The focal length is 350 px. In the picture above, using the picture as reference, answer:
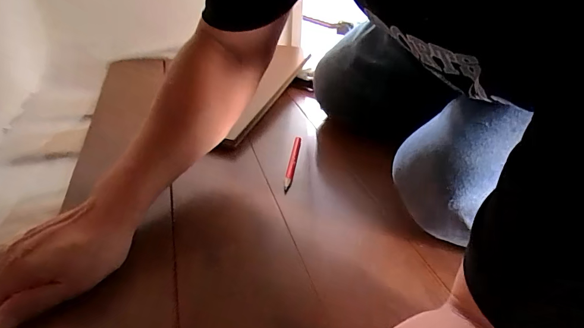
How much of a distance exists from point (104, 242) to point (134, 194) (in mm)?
55

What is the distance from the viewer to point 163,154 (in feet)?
1.265

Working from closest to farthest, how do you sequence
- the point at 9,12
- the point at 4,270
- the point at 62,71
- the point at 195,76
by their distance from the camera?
1. the point at 4,270
2. the point at 195,76
3. the point at 9,12
4. the point at 62,71

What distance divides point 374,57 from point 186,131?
327mm

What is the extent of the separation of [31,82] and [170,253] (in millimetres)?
632

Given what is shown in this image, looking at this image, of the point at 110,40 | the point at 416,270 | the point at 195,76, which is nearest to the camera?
the point at 416,270

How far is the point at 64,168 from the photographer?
1.800ft

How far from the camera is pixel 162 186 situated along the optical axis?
0.387 metres

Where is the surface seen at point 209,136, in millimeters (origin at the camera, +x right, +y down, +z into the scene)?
(-101, -33, 429)

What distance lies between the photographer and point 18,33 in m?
0.757

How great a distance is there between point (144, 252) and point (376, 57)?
0.438m

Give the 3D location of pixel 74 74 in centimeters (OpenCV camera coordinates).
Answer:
(-62.5, -25.8, 100.3)

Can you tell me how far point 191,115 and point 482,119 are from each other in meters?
0.306

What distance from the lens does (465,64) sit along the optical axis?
282 millimetres

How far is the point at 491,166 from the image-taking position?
0.303m

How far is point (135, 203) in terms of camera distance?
14.10 inches

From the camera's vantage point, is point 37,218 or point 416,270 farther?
point 37,218

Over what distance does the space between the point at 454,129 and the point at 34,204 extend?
50.2 cm

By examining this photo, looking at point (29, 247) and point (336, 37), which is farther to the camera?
point (336, 37)

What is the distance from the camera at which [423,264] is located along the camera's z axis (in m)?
0.368

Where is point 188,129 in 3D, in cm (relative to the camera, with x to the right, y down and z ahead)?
(-12.1, -4.0, 40.7)

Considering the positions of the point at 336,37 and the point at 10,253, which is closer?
the point at 10,253

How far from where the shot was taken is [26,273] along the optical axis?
0.289 meters
